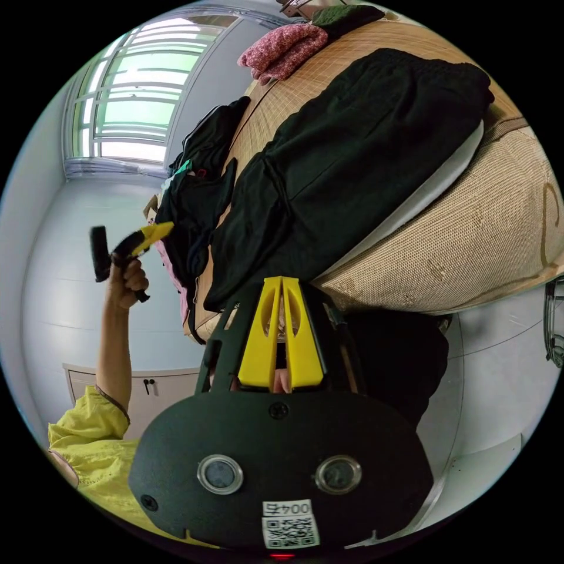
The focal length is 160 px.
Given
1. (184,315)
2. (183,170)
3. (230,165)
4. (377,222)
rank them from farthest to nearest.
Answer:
(184,315), (183,170), (230,165), (377,222)

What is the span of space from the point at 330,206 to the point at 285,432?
5.83 inches

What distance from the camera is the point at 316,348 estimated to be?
7.2cm

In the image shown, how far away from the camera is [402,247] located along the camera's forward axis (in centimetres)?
9.6

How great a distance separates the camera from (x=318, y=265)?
13.7 cm

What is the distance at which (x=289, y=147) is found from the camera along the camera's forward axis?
6.15 inches

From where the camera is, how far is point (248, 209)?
0.257m

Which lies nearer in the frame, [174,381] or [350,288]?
[350,288]

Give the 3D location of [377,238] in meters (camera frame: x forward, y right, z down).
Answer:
(0.103, 0.069, -0.034)

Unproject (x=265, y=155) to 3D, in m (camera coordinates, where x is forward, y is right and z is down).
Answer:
(0.213, -0.024, -0.206)

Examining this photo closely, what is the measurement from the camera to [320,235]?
136 mm

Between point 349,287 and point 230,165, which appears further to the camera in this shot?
point 230,165

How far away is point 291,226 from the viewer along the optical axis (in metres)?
0.179

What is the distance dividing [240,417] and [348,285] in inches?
4.99

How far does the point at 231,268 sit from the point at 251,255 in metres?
0.092

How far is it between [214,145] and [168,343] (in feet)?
6.298

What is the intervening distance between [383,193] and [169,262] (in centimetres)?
95.3

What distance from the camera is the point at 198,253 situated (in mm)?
652

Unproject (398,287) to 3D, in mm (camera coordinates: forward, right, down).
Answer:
(110, 93, 1)

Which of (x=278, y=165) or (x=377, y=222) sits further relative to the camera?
(x=278, y=165)

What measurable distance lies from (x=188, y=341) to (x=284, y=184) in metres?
2.045

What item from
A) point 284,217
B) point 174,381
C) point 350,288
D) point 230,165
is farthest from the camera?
point 174,381

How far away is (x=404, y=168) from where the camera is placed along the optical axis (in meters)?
0.071
